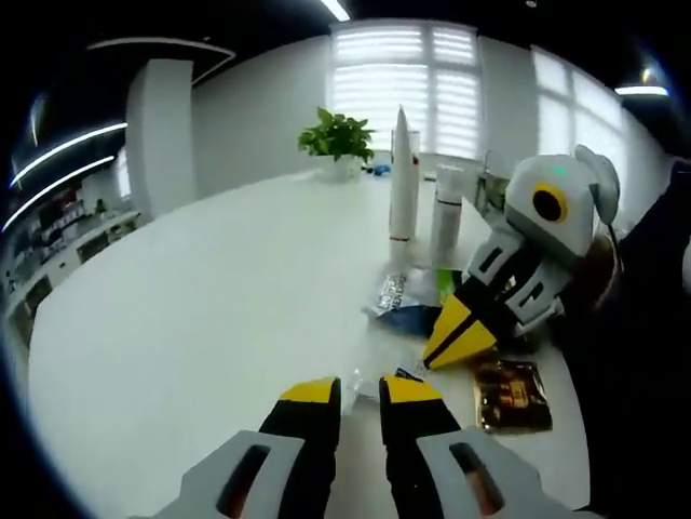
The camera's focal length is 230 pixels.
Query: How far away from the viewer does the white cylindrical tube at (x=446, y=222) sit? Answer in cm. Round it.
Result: Approximately 24 centimeters.
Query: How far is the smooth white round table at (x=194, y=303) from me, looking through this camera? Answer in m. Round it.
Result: It's roughly 0.21 meters from the lens.
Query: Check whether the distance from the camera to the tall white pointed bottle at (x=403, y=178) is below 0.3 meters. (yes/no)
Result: Yes.
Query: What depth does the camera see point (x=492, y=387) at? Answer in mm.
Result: Estimated at 123 millimeters.
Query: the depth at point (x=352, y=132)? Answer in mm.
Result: Somewhere near 911 millimeters.
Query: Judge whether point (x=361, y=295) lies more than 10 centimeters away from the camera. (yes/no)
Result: Yes.
